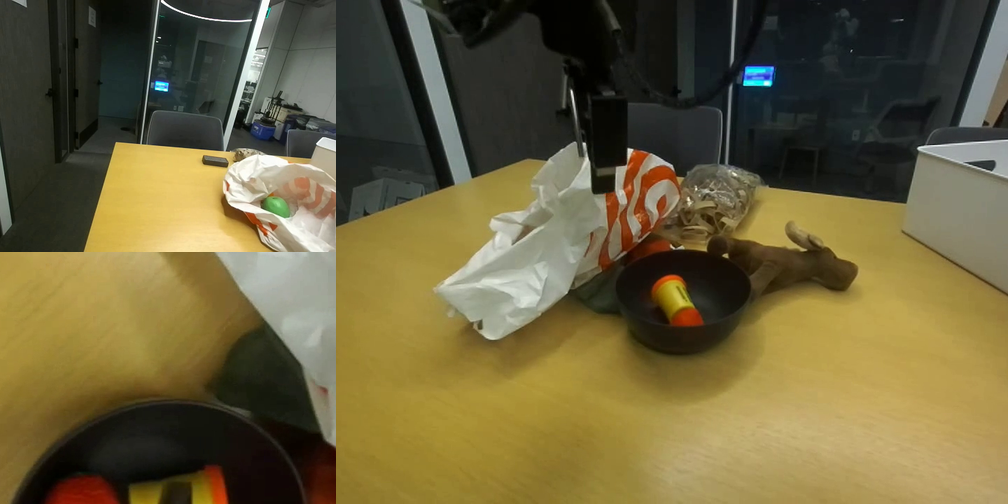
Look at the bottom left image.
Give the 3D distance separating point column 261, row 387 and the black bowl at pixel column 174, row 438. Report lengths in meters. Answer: 0.063 m
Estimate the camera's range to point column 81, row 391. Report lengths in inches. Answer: 14.0 in
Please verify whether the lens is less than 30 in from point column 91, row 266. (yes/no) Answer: yes
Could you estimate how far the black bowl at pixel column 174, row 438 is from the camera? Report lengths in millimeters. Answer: 367 mm
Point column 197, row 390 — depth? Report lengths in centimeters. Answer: 37.3 cm
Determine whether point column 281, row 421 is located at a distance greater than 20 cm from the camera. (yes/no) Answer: yes
